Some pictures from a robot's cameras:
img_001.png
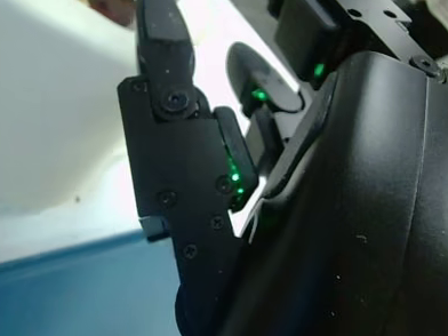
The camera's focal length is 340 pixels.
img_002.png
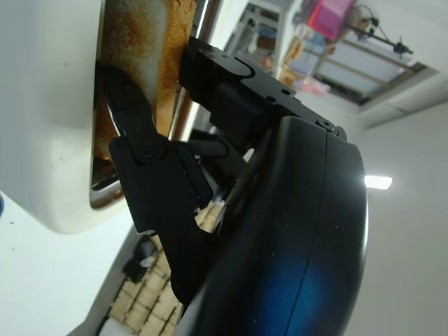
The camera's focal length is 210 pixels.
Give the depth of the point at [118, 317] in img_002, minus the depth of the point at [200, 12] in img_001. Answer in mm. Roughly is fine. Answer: 3002 millimeters
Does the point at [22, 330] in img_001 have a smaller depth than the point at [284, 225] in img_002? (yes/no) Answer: no
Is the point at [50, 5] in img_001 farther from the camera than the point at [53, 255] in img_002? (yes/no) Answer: no
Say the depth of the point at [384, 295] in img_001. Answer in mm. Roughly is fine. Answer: 52 millimeters
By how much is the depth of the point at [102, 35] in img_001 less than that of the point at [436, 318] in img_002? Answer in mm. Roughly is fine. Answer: 1589 millimeters
